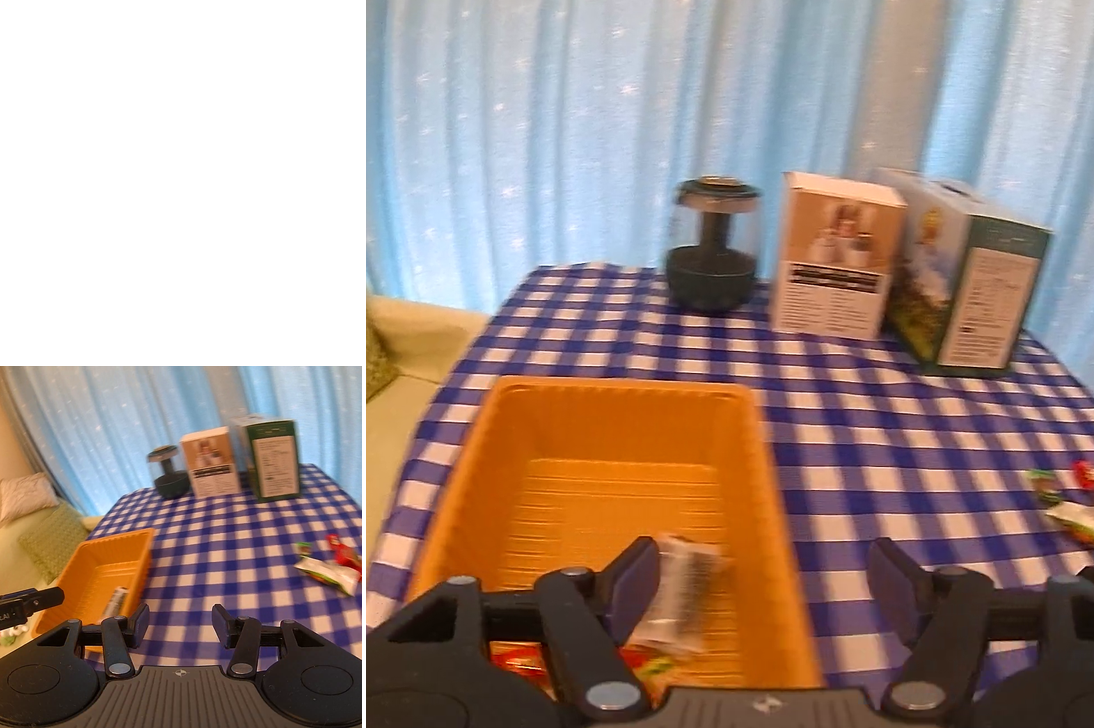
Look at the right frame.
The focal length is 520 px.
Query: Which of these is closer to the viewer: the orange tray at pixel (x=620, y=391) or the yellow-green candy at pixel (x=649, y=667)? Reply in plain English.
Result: Closer: the yellow-green candy
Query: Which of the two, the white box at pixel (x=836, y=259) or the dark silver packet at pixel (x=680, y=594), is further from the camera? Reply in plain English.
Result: The white box is more distant.
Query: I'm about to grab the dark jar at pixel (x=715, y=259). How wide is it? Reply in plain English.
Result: About 11.6cm.
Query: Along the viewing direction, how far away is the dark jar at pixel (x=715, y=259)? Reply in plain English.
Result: Estimated at 63.9cm.
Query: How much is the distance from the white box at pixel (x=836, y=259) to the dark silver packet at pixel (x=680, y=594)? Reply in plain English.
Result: That's roughly 43.6cm.
